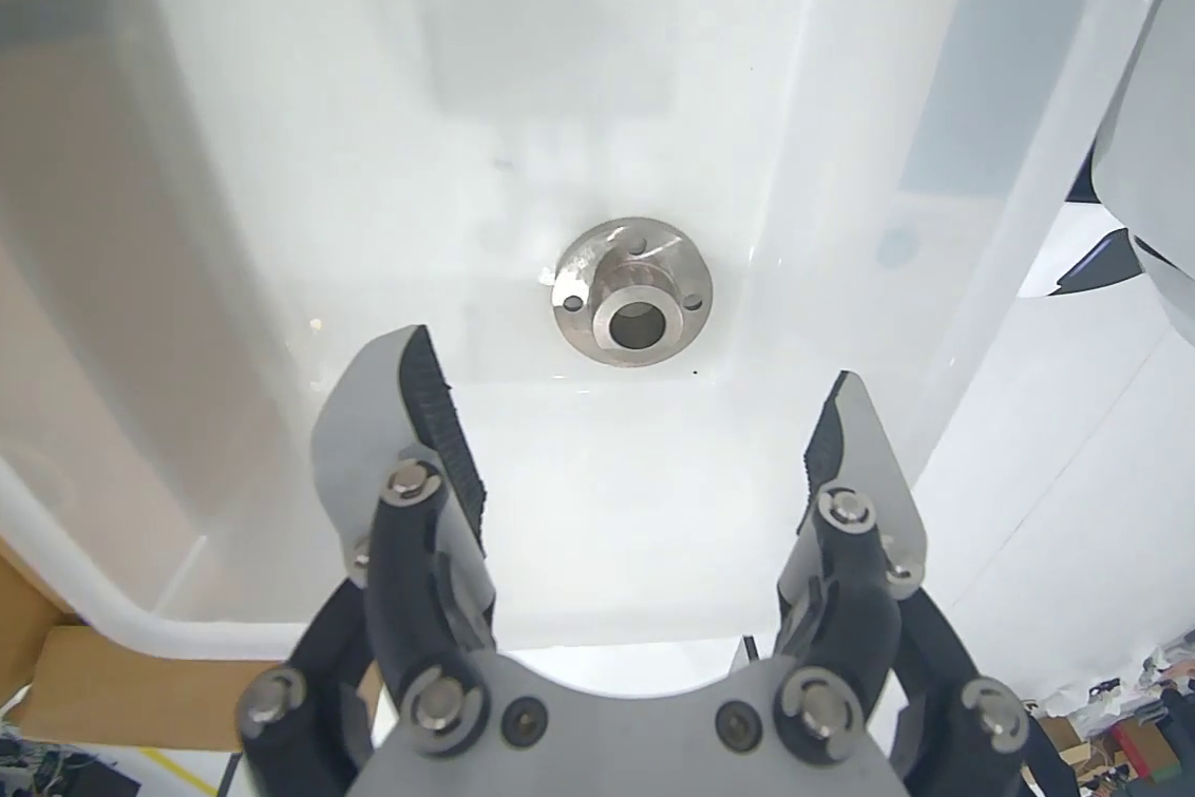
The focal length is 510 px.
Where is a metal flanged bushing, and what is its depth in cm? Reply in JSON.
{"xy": [631, 296], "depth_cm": 15.5}
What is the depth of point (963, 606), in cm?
167.1
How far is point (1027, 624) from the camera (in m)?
1.886
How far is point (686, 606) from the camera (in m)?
0.140
